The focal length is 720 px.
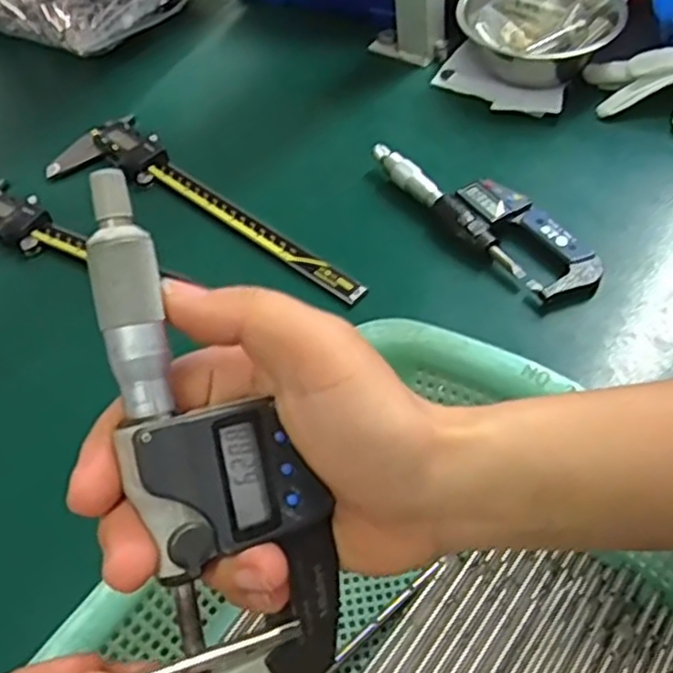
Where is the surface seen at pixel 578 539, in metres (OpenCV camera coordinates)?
(0.079, 0.066, 0.229)

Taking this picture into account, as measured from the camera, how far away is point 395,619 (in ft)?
1.086

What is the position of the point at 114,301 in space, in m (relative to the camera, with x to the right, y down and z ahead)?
(-0.060, -0.010, 0.202)

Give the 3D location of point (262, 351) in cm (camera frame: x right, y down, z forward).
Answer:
(-2.0, 0.4, 20.4)

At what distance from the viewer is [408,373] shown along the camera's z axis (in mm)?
341

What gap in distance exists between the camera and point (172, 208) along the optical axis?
533 millimetres

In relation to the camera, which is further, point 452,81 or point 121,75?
point 121,75

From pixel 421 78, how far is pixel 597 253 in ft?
0.825

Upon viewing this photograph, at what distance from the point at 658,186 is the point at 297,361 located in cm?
39.6

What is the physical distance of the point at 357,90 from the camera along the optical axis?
2.009 ft

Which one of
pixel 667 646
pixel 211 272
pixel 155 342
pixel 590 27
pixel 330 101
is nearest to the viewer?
pixel 155 342

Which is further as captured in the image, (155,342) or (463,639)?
(463,639)

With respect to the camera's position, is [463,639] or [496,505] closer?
[496,505]

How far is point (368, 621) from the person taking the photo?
33.3cm

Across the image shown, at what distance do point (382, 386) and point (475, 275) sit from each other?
0.272 m

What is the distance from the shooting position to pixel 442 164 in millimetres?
524

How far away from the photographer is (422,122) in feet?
1.825

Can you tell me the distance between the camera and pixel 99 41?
0.643 metres

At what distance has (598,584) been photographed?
31.1 centimetres

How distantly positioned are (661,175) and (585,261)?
0.400 feet

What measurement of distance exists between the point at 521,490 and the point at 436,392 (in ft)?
0.438

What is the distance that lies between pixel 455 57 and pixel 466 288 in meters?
0.253

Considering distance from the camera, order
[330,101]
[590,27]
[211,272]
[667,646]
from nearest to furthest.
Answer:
1. [667,646]
2. [211,272]
3. [590,27]
4. [330,101]
